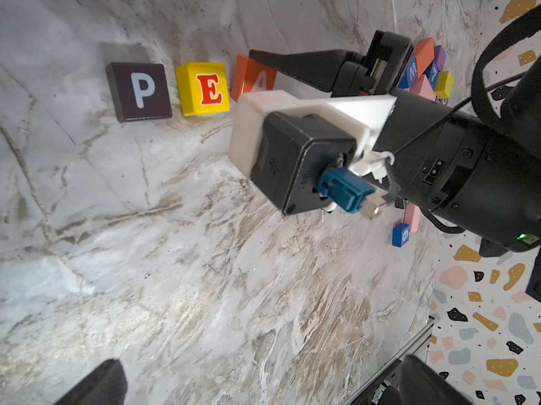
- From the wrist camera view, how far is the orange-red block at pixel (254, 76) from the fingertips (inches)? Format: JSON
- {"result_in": 7}
